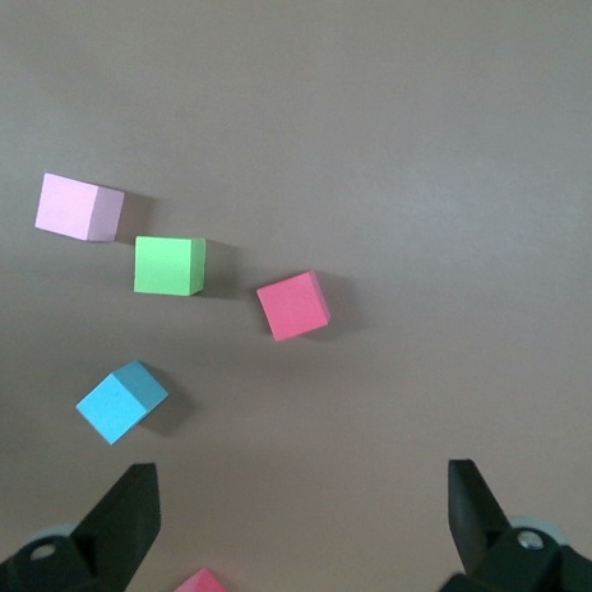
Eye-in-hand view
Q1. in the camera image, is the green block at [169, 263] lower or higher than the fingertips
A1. higher

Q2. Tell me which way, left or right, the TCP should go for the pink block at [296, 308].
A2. left

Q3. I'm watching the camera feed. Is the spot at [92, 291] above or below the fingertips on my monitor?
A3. above

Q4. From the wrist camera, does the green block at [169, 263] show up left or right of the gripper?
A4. left

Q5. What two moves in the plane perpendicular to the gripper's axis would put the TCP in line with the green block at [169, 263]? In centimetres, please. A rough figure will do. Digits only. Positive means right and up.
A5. -16, 4

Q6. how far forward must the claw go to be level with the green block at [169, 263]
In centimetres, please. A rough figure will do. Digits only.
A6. 37

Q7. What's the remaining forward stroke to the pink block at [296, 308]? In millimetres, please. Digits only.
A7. 356

